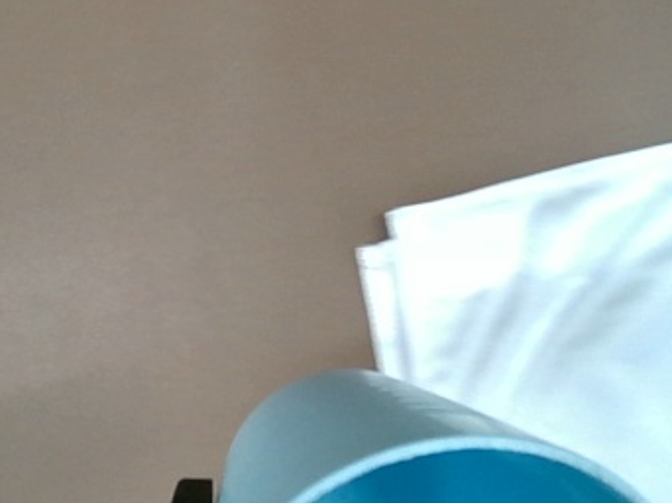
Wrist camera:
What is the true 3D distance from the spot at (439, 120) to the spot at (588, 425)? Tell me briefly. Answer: Somewhere around 6.6 inches.
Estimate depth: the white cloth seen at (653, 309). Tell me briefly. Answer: Estimated at 15.3 inches.
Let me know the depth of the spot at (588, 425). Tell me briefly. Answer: Roughly 15.2 inches.
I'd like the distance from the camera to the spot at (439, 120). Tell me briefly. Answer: Its depth is about 15.3 inches.
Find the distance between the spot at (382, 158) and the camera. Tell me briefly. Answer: The spot at (382, 158) sits about 15.3 inches away.
